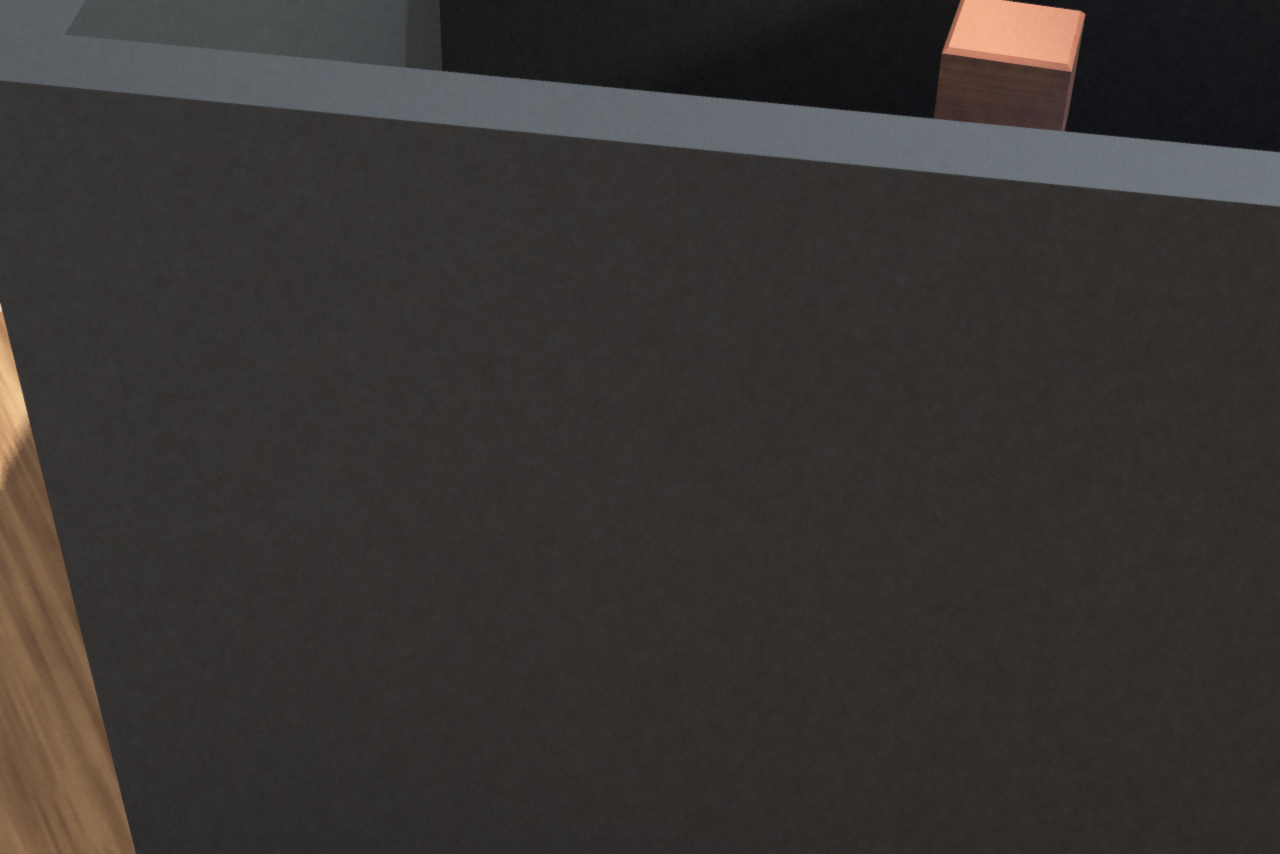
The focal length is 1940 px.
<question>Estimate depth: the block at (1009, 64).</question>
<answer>51 centimeters</answer>
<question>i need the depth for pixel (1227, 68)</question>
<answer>59 centimeters</answer>
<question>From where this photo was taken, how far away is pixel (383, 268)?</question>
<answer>30 centimeters</answer>
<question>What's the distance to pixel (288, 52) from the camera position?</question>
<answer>43 centimeters</answer>
